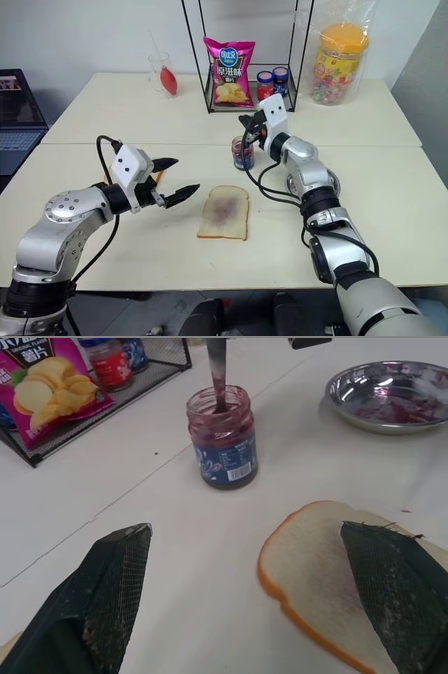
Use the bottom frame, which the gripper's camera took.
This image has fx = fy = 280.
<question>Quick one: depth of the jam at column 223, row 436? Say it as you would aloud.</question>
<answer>Twenty-two centimetres.</answer>
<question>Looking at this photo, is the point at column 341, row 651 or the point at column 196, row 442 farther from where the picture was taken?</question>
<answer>The point at column 196, row 442.</answer>
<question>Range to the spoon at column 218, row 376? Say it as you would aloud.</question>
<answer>Twenty-one centimetres.</answer>
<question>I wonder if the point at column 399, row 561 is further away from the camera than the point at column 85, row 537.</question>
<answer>No.</answer>
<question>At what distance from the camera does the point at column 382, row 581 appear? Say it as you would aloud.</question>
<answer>Eight centimetres.</answer>
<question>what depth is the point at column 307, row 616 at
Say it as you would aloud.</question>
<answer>Seventeen centimetres.</answer>
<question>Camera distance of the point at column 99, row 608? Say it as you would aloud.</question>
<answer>Six centimetres.</answer>
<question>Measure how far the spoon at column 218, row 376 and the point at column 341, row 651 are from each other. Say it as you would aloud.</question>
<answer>Twenty centimetres.</answer>
